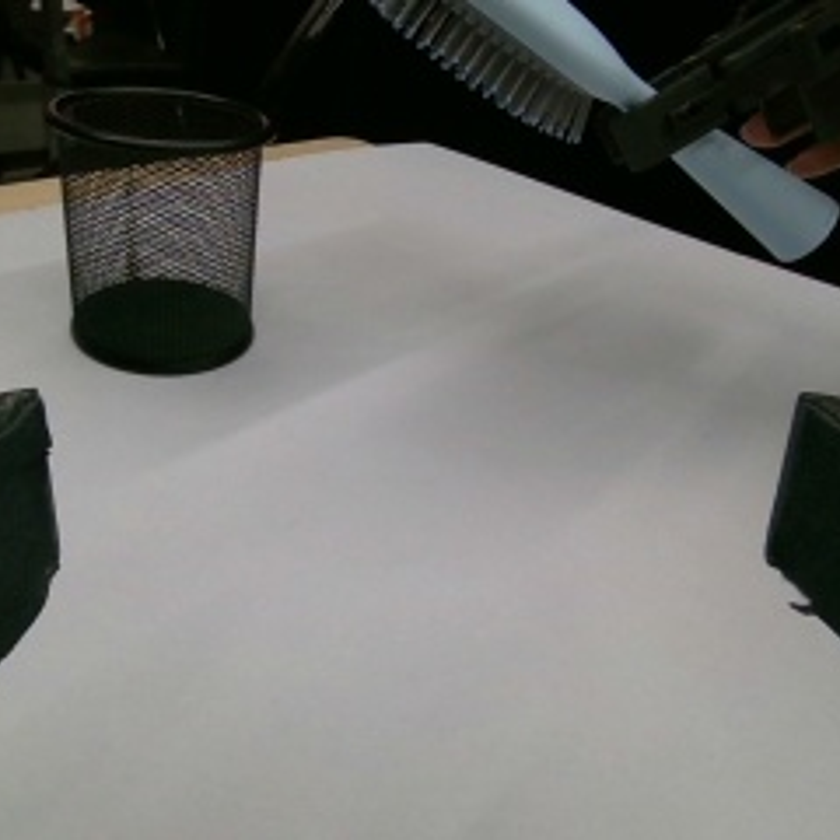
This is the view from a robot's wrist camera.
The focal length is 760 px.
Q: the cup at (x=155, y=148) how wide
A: 0.074 metres
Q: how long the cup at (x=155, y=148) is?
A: 0.127 metres
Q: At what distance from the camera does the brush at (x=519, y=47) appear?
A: 0.292 metres
